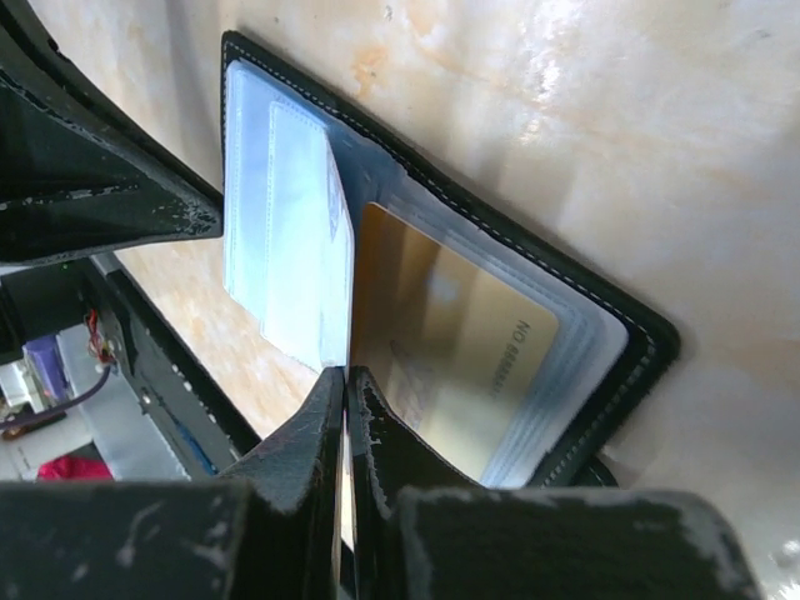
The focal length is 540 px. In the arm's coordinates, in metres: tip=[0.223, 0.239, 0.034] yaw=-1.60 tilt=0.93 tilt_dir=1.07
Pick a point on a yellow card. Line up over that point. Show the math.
Yellow card: pixel (453, 336)
Going straight down, the gripper lands at: (400, 352)
Error right in the image: about 0.019 m
Error up in the image: about 0.015 m
Image right, in the arm's axes = (cos(yaw), sin(yaw)) = (cos(-1.60), sin(-1.60)) = (-0.029, -1.000)
Image up, in the arm's axes = (-sin(yaw), cos(yaw)) = (1.000, -0.029)
Move = error right * image right + error up * image up = 0.019 * (-0.029, -1.000) + 0.015 * (1.000, -0.029) = (0.014, -0.019) m
Target = tip + move = (0.223, 0.239) + (0.014, -0.019) = (0.237, 0.220) m
Length of the move = sqrt(0.014^2 + (-0.019)^2) = 0.024 m
Lined up before the move (within 0.02 m)? 0.024 >= 0.02, so no
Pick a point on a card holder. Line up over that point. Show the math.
Card holder: pixel (614, 349)
Going straight down, the gripper lands at: (400, 352)
Error right in the image: about 0.059 m
Error up in the image: about 0.031 m
Image right, in the arm's axes = (cos(yaw), sin(yaw)) = (cos(-1.60), sin(-1.60)) = (-0.029, -1.000)
Image up, in the arm's axes = (-sin(yaw), cos(yaw)) = (1.000, -0.029)
Move = error right * image right + error up * image up = 0.059 * (-0.029, -1.000) + 0.031 * (1.000, -0.029) = (0.029, -0.060) m
Target = tip + move = (0.223, 0.239) + (0.029, -0.060) = (0.252, 0.179) m
Length of the move = sqrt(0.029^2 + (-0.060)^2) = 0.067 m
Lined up before the move (within 0.02 m)? 0.067 >= 0.02, so no
